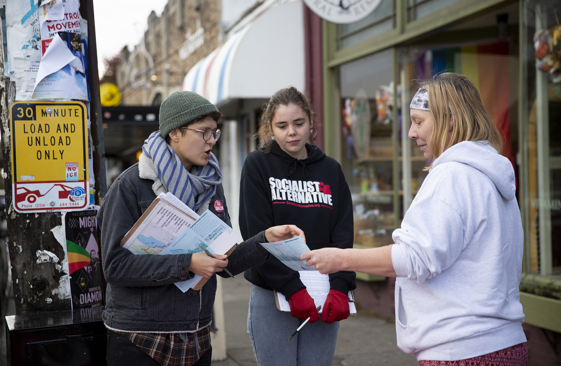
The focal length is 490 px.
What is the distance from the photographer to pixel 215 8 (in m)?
11.5

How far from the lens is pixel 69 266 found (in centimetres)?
275

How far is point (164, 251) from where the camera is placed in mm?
2137

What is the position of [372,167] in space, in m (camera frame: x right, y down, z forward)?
(1.32, -0.23, 7.02)

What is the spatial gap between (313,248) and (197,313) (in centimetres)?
75

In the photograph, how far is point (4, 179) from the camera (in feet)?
8.56

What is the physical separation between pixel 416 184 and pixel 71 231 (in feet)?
15.4

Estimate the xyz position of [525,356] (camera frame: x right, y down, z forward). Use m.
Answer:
(0.89, 0.63, 1.79)

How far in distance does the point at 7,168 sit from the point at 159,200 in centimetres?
117

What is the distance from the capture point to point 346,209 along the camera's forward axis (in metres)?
2.81

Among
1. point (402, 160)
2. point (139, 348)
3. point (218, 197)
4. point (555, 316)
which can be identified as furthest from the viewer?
point (402, 160)

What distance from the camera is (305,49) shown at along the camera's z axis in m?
8.02

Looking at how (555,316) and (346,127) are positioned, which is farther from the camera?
(346,127)

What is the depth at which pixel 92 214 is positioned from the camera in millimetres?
2816

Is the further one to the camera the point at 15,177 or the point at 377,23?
the point at 377,23

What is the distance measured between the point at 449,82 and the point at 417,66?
184 inches

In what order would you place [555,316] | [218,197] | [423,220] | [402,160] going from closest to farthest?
[423,220], [218,197], [555,316], [402,160]

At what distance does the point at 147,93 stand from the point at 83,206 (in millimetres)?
16644

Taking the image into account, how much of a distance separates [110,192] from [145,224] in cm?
24

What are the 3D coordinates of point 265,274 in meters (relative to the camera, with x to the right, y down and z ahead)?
(-0.08, 0.48, 2.55)

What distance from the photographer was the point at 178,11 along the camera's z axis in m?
14.6

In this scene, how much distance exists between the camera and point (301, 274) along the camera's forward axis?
257 cm

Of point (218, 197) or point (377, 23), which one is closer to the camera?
point (218, 197)
